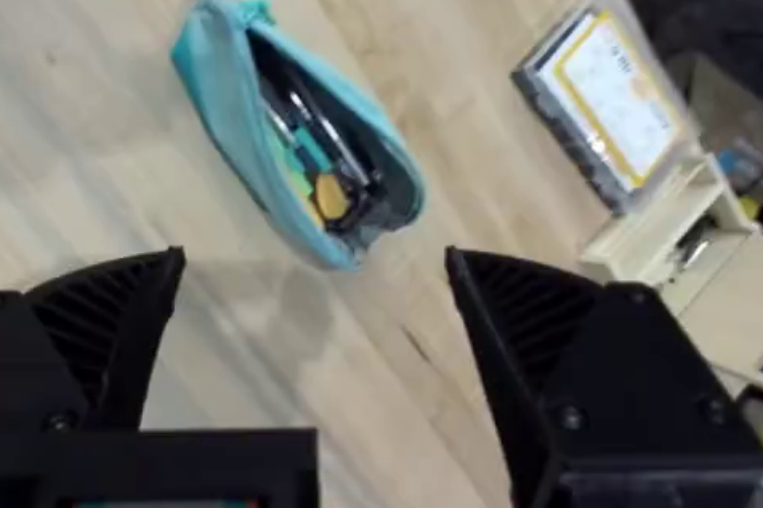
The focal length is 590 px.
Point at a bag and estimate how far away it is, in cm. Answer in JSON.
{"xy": [230, 37], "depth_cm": 40.2}
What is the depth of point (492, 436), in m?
0.579
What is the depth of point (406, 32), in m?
0.537
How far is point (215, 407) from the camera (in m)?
0.481
